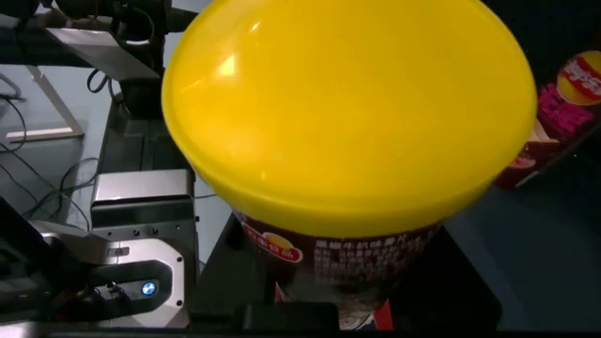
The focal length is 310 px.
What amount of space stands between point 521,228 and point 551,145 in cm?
13.1

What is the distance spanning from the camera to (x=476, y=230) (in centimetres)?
35.8

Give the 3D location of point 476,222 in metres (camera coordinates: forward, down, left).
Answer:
(0.365, 0.062, -0.210)

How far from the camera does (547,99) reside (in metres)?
0.273

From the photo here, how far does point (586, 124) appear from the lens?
0.835ft

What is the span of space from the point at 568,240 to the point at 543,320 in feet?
0.385

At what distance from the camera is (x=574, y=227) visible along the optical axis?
363 mm

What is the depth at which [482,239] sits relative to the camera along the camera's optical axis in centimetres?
35.0

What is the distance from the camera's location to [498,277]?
12.80 inches

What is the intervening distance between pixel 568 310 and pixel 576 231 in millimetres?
101

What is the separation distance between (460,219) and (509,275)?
2.91 inches

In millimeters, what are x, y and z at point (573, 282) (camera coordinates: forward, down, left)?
(331, 120, -294)

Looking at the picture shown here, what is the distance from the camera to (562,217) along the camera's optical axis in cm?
37.3

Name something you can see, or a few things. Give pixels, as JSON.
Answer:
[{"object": "lid", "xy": [347, 113]}]

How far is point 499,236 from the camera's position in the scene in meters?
0.356
